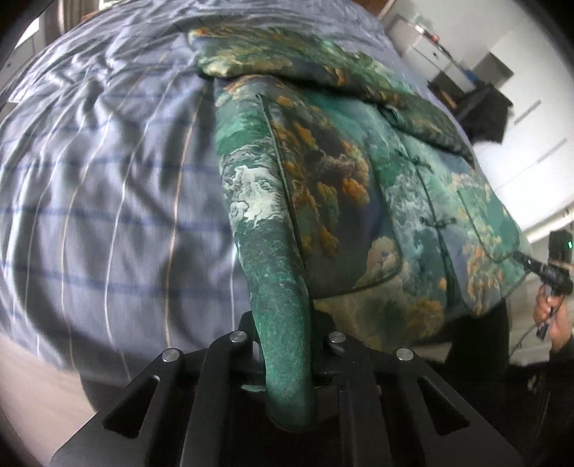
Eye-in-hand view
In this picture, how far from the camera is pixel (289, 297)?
approx. 8.3 centimeters
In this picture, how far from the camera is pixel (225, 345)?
approx. 7.4 centimeters
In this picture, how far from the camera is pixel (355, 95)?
approx. 28.2 centimeters
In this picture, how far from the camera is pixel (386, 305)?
approx. 15.6 centimeters
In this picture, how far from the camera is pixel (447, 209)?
approx. 24.1 centimeters
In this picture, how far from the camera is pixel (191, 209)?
approx. 16.6 centimeters
